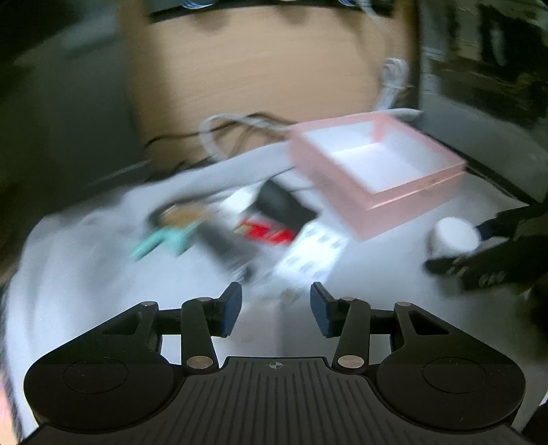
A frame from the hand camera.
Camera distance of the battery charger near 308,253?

10.2 inches

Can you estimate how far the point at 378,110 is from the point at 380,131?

3.7 inches

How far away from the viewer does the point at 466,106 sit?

14.1 inches

